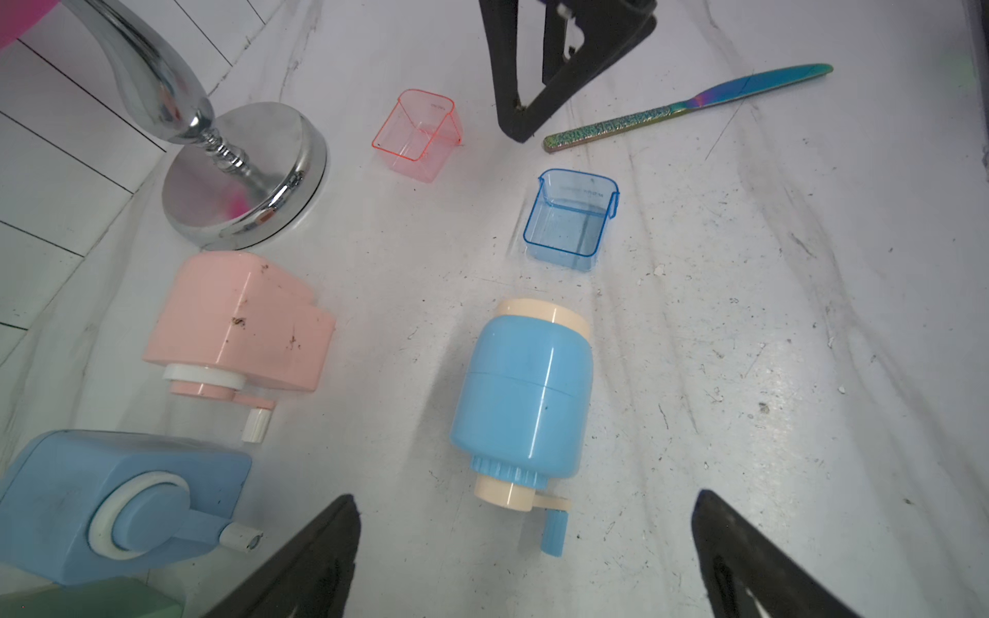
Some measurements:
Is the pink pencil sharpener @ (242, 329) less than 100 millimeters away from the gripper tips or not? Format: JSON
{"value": false}
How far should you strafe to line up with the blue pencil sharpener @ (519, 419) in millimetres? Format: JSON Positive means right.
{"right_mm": 3}
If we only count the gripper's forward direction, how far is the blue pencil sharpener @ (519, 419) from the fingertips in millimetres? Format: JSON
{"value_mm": 35}
